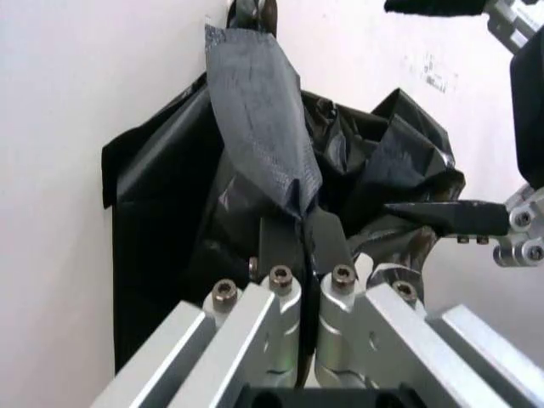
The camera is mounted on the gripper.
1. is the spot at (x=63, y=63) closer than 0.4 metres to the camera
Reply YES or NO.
YES
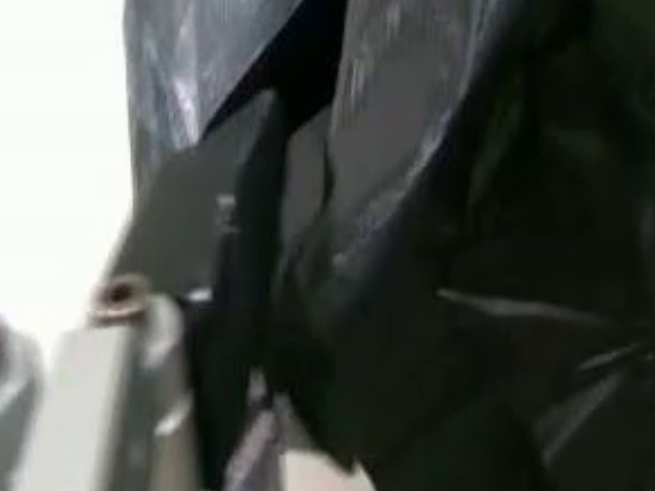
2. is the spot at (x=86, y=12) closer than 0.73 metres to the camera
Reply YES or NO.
YES
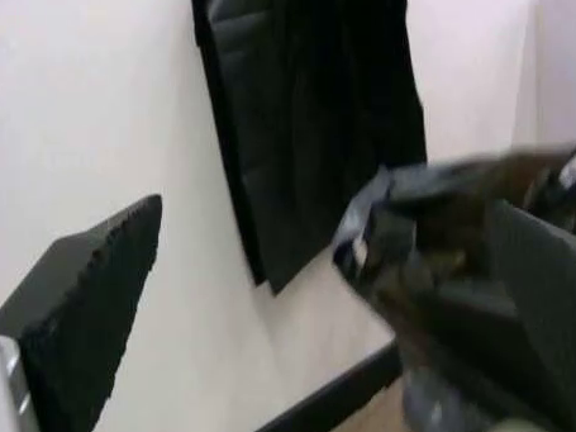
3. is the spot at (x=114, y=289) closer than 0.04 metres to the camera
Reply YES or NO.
NO
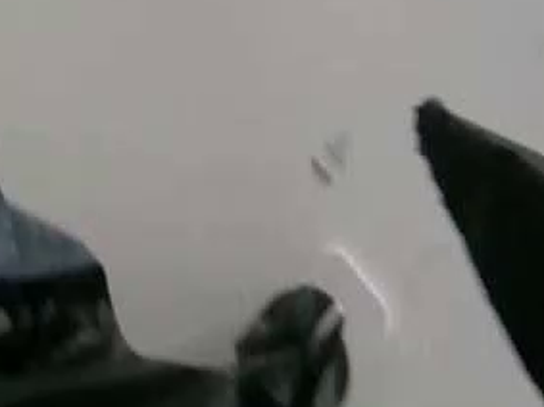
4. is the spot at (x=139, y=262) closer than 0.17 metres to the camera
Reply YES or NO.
NO
